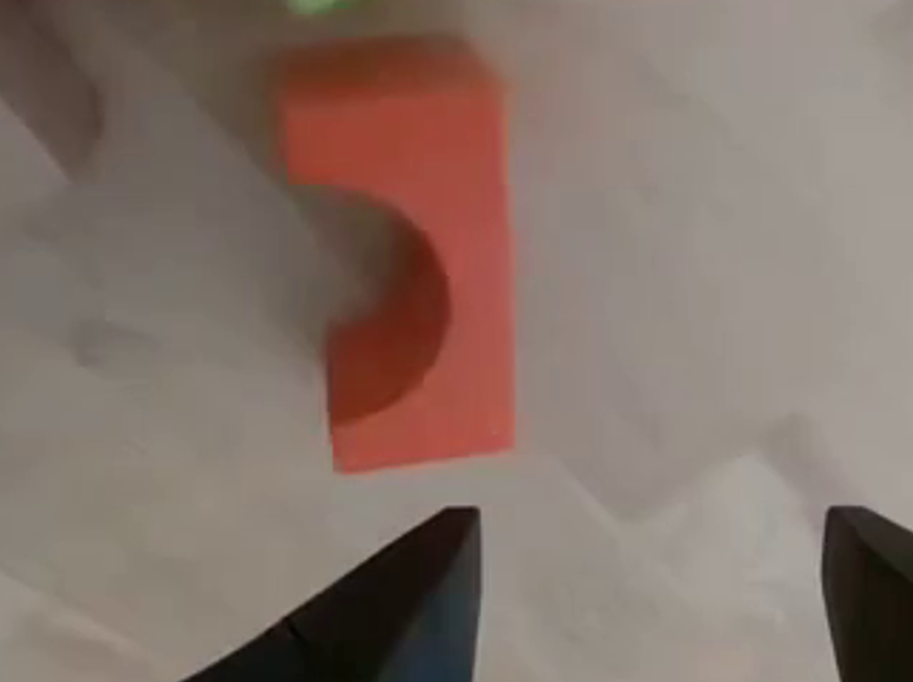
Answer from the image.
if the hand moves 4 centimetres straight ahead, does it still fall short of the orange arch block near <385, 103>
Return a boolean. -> false
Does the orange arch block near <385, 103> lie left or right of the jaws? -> left
